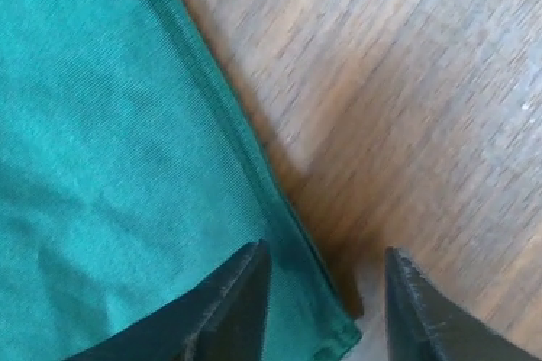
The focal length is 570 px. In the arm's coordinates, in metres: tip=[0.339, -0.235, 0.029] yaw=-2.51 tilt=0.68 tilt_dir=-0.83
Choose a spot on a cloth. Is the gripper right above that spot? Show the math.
Cloth: pixel (76, 167)
Going straight down, the gripper lands at: (332, 242)
Error right in the picture ≈ -0.073 m
Error up in the picture ≈ 0.021 m
Picture right, in the arm's axes = (cos(yaw), sin(yaw)) = (cos(-2.51), sin(-2.51)) = (-0.807, -0.590)
Picture up, in the arm's axes = (-sin(yaw), cos(yaw)) = (0.590, -0.807)
Move = error right * picture right + error up * picture up = -0.073 * (-0.807, -0.590) + 0.021 * (0.590, -0.807) = (0.071, 0.026) m
Target = tip + move = (0.339, -0.235) + (0.071, 0.026) = (0.410, -0.209) m
Length of the move = sqrt(0.071^2 + 0.026^2) = 0.076 m
Lined up (within 0.02 m)? 0.076 >= 0.02, so no
